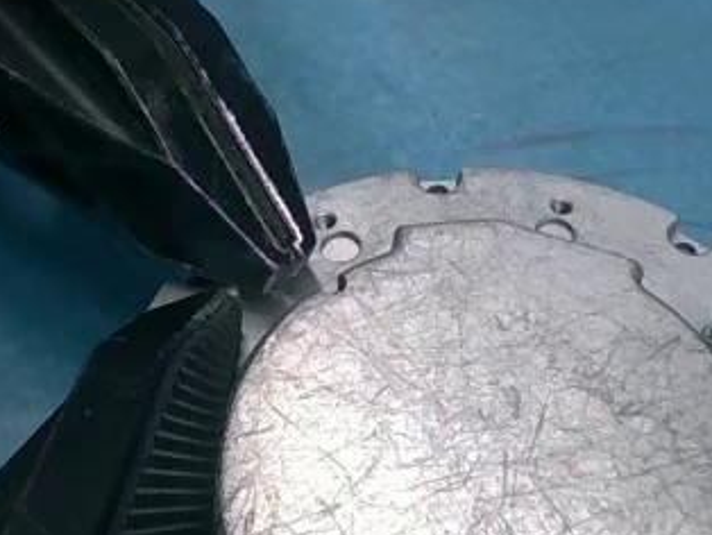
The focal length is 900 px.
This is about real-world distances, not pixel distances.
the spot at <230, 313> to the spot at <114, 143> dist ... 2.3 cm
the spot at <651, 89>/the lid at <493, 481> closer to camera ... the lid at <493, 481>
real distance the lid at <493, 481> to the spot at <590, 270> ... 2.9 cm
the spot at <230, 313> depth ... 9.9 cm
the spot at <241, 155> camera distance ... 10.4 cm
